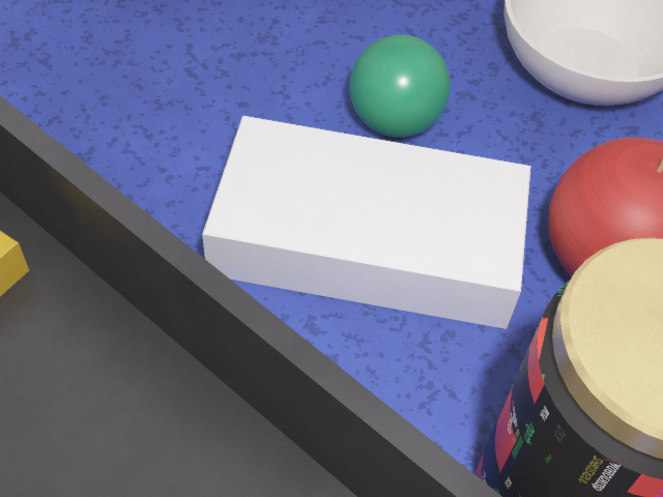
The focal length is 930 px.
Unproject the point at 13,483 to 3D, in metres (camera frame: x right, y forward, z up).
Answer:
(-0.136, 0.403, -0.101)

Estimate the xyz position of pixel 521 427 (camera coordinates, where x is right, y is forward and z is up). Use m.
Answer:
(0.067, 0.326, -0.063)

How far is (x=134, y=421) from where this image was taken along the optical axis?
1.384 ft

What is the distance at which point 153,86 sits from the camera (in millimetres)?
549

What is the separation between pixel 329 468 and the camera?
0.407 meters

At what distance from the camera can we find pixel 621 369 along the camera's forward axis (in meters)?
0.279

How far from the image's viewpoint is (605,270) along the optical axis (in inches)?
11.82

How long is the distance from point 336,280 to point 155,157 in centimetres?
13.5

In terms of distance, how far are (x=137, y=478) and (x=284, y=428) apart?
2.64 inches

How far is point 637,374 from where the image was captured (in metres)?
0.278

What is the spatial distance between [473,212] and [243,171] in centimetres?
11.7

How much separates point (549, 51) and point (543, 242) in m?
0.149

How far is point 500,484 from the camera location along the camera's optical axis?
360mm

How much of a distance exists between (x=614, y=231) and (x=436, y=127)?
0.151 metres

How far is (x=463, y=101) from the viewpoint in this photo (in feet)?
1.819

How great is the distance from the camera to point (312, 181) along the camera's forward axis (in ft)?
1.528

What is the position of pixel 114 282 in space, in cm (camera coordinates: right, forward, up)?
(-10.5, 45.5, -1.6)
